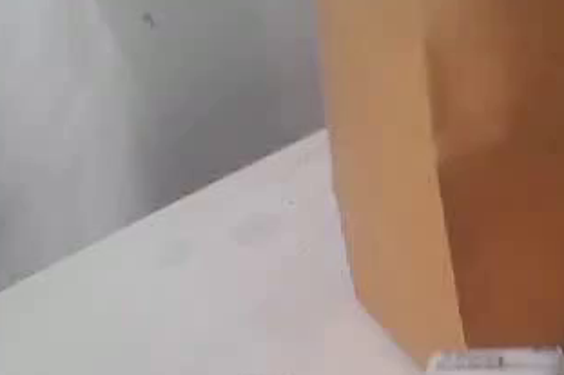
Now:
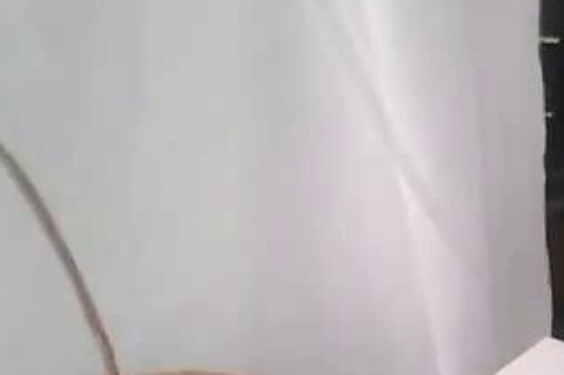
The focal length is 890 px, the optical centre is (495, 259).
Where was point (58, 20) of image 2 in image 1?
out of view
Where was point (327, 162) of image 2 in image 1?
out of view
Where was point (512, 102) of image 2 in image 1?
out of view
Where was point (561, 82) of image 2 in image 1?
out of view
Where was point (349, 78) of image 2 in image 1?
out of view
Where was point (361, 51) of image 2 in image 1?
out of view
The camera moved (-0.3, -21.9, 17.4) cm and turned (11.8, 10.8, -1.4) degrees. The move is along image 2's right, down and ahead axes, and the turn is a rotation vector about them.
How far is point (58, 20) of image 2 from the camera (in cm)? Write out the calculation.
Match in image 1: out of view, so can't triangulate
Estimated depth ≈ 47.3 cm
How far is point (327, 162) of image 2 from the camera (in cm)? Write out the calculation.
Match in image 1: out of view, so can't triangulate
Estimated depth ≈ 62.9 cm
